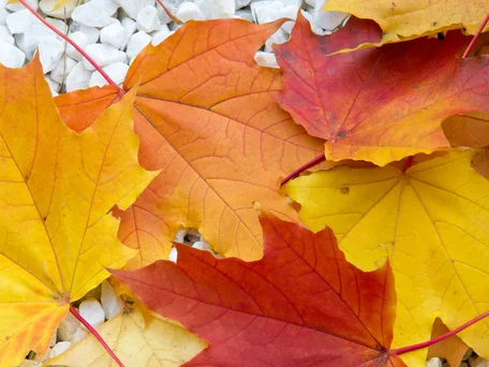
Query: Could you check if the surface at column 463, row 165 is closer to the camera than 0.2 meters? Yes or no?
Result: No
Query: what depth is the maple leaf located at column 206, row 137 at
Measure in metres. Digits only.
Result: 0.387
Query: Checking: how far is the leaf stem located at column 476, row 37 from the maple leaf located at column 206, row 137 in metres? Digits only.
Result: 0.109
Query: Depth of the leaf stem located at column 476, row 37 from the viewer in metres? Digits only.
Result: 0.375
